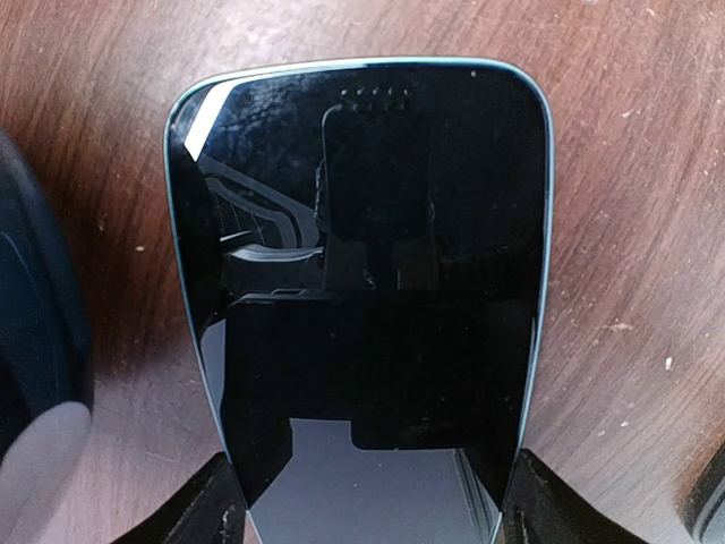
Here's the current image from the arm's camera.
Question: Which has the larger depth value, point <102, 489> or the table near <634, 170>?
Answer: point <102, 489>

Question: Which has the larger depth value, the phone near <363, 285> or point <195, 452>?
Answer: point <195, 452>

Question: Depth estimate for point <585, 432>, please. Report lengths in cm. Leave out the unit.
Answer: 9.0

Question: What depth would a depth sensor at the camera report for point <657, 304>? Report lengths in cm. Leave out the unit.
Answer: 7.7

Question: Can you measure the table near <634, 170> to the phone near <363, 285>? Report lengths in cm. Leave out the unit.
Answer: 6.4

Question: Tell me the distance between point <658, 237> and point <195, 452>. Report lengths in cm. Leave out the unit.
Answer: 13.5

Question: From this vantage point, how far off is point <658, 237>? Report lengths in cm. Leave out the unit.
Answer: 7.2

